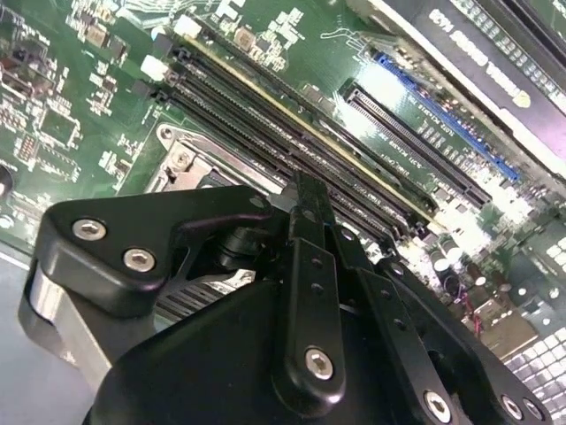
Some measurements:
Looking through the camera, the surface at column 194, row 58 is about 151 millimetres away.
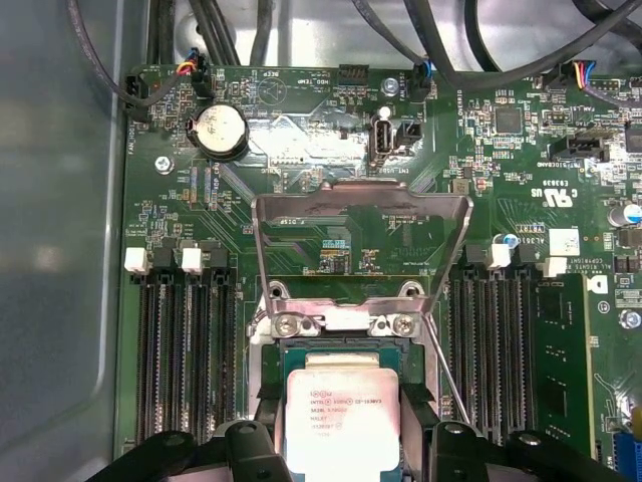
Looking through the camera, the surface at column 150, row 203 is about 165 millimetres away.
